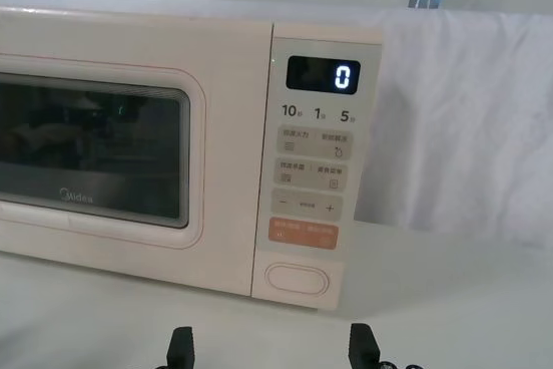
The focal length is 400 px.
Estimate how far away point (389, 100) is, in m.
0.600
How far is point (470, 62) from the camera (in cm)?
55.6
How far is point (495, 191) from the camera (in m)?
0.606
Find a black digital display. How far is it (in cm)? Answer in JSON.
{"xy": [310, 73], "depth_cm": 29.1}
